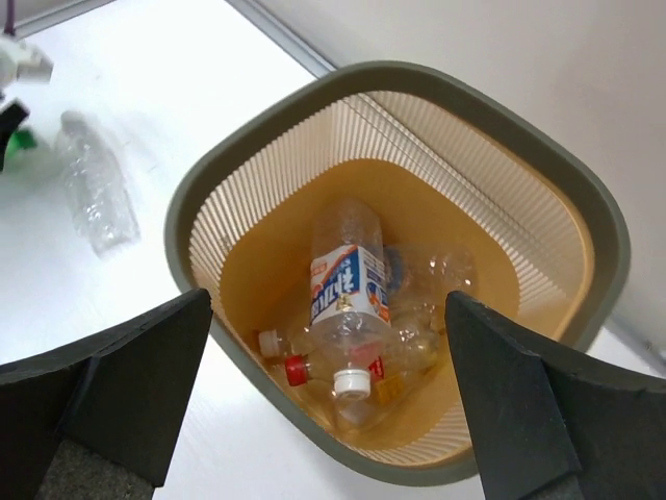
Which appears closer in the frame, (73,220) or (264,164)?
(264,164)

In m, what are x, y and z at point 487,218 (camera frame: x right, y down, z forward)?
(0.130, -0.026, 0.364)

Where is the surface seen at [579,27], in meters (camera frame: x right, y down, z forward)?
(0.236, -0.218, 0.402)

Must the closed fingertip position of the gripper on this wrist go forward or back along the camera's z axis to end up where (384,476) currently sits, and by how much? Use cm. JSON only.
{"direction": "forward", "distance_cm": 3.6}

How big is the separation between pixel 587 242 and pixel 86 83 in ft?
2.456

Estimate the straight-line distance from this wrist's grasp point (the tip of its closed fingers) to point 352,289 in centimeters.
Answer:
21.1

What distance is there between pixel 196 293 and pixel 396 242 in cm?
33.6

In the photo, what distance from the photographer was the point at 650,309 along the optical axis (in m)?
0.526

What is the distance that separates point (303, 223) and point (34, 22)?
68.4 centimetres

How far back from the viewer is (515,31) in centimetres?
45.4

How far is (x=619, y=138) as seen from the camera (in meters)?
0.434

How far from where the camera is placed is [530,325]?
308mm

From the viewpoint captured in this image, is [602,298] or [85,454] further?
[602,298]

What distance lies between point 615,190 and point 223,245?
445 mm

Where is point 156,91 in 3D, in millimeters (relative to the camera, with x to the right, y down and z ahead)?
(-306, -257, 668)

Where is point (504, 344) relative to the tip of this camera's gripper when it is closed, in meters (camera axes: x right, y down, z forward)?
(0.044, 0.004, -0.054)

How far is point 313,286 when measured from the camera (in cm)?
38.5

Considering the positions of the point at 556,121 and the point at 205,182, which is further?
the point at 556,121

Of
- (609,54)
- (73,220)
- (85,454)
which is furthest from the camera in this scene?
(73,220)

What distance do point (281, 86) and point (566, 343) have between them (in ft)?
2.022

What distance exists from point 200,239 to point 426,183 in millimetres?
217

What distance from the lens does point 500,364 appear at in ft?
0.321

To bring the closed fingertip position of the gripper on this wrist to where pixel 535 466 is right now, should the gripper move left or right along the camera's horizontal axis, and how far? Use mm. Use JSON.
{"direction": "right", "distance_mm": 44}

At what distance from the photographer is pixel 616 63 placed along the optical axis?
0.395m

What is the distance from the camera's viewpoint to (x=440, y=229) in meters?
0.414

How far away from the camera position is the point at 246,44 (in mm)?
734

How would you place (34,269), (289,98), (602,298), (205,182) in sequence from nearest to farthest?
(602,298)
(205,182)
(289,98)
(34,269)
